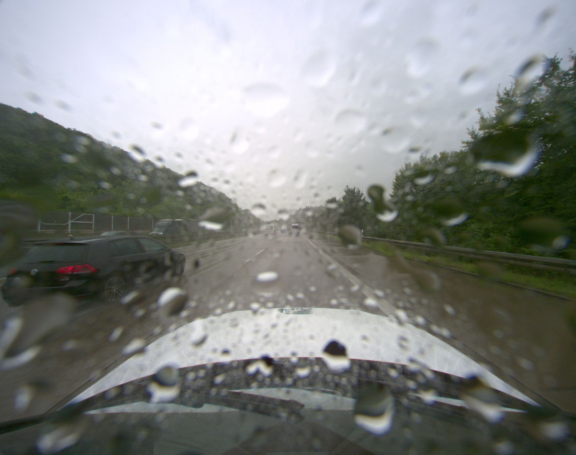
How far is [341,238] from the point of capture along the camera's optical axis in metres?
25.2

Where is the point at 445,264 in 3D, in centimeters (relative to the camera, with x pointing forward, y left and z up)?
(783, -556, -139)

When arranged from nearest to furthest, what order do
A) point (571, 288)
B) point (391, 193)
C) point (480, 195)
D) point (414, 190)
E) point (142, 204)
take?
point (571, 288), point (480, 195), point (414, 190), point (391, 193), point (142, 204)

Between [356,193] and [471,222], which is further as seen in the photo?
[356,193]

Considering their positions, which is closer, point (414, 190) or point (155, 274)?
point (155, 274)

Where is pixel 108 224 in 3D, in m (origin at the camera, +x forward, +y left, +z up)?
(41.81, 35.65, 0.24)

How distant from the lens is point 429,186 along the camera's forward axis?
14460 millimetres

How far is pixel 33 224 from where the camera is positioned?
29.9 meters

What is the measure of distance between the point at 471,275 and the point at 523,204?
6.16 m

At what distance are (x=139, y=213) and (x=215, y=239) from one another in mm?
34070

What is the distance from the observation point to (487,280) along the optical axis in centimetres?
605

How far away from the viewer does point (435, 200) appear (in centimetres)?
1459

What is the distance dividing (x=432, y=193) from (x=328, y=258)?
12529 millimetres

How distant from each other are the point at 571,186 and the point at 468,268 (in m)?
4.98

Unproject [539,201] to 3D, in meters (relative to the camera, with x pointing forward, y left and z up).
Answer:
(9.02, -10.33, 1.02)

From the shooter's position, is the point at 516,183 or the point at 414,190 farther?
the point at 414,190

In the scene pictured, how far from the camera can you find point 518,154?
379 inches

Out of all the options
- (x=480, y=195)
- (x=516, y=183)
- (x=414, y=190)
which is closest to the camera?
(x=516, y=183)

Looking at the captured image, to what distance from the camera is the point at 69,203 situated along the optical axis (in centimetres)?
3595

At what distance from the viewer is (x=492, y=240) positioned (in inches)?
382

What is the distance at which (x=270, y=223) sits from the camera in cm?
3816

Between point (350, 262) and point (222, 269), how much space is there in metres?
5.25

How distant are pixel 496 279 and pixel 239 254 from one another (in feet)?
37.1
